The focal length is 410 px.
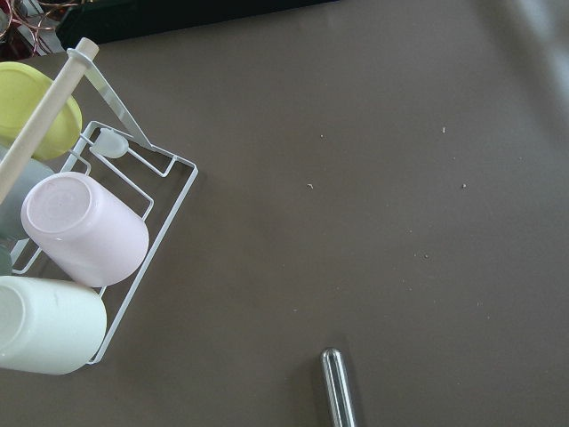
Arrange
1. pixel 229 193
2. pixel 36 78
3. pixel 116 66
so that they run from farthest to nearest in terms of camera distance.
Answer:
1. pixel 116 66
2. pixel 229 193
3. pixel 36 78

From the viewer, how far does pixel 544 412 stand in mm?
423

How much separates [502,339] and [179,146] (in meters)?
0.415

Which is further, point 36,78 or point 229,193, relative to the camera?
point 229,193

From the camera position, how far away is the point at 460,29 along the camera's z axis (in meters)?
0.532

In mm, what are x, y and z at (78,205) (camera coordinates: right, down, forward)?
(-146, -8, 292)

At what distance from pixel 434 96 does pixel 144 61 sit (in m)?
0.357

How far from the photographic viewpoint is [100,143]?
1.006 ft

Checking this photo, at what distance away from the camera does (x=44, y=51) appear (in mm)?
552

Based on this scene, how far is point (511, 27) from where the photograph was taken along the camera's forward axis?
53.6 cm

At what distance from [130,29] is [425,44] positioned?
36.7 centimetres

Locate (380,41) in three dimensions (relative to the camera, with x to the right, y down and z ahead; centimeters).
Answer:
(12.1, -22.1, 52.3)

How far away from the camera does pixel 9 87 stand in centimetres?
31.1

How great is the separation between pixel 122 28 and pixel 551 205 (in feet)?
1.801

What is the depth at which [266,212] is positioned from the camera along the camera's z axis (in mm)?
463

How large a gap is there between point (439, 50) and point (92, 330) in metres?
0.500

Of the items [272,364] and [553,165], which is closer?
[272,364]

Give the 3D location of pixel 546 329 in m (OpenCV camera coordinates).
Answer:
(0.282, 0.123, 0.444)

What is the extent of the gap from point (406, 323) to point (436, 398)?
78 mm

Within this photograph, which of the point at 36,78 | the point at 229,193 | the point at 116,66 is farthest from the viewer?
the point at 116,66

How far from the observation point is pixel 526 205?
18.78 inches

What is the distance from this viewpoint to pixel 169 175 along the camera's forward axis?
1.534 ft
